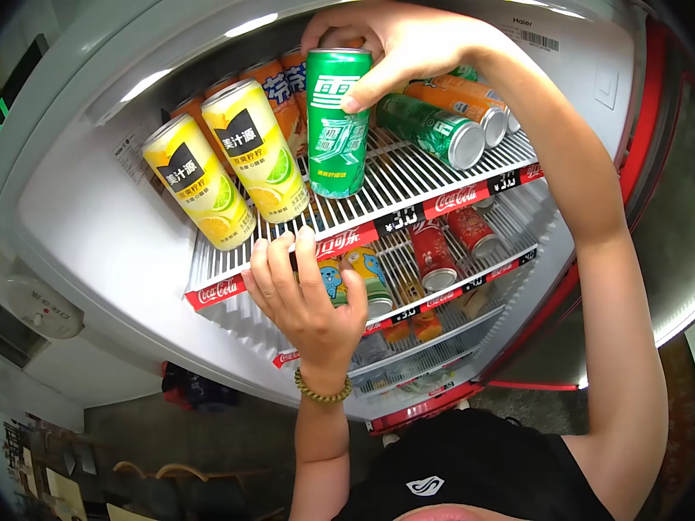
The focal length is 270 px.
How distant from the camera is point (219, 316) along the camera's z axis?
0.932 ft

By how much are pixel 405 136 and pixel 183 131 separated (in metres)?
0.232

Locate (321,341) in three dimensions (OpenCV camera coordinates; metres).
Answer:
(-0.025, 0.078, 0.247)

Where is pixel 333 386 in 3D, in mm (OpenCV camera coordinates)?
(-16, 145, 283)

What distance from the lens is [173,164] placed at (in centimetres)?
17.5

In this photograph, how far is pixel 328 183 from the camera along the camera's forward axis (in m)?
0.252

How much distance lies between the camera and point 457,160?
0.773 feet

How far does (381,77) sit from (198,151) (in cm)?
15.9

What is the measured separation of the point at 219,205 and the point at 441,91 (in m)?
0.298

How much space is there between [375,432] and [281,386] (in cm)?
96.7

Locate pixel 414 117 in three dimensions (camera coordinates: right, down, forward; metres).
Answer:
(0.074, -0.157, 0.257)

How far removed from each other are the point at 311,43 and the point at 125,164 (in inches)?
8.48

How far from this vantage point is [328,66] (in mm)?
166

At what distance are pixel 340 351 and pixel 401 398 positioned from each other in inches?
40.44

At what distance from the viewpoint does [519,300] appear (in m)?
0.554

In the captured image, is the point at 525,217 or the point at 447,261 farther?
the point at 525,217

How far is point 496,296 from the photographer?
2.067ft

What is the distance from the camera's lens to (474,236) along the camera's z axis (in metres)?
0.395

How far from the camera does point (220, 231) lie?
0.243m
